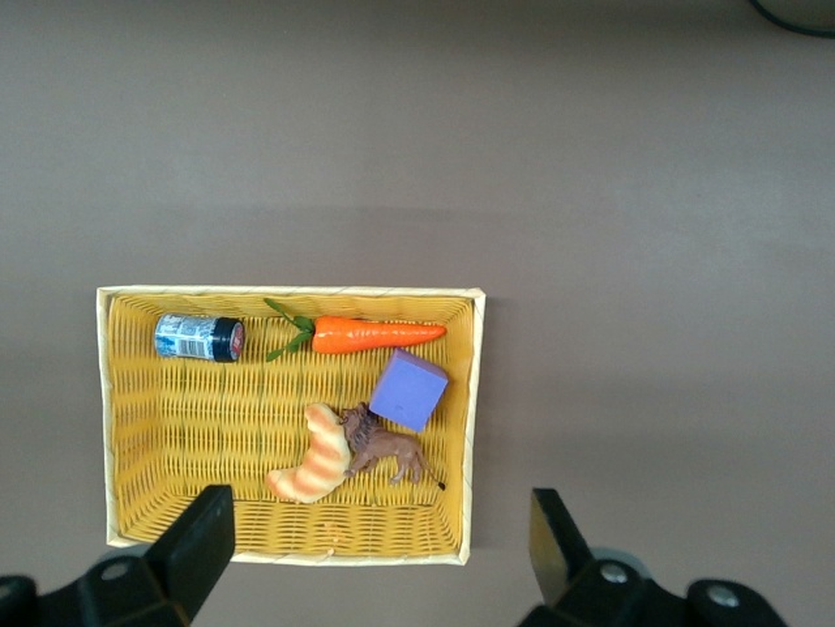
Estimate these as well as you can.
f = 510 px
Operator: Where do I need to move, side to side and up and down, to be pointing at the yellow basket at [282, 549]? Use m.
Robot: 0.134 to the left, 0.233 down
Operator: what's the side-to-side gap from the fingers to the carrot at [379, 335]
Use m.
Robot: 0.030 to the left
Operator: How far does the hand need to go straight ahead to be even with the yellow basket at [282, 549]? Use m.
Robot: 0.351
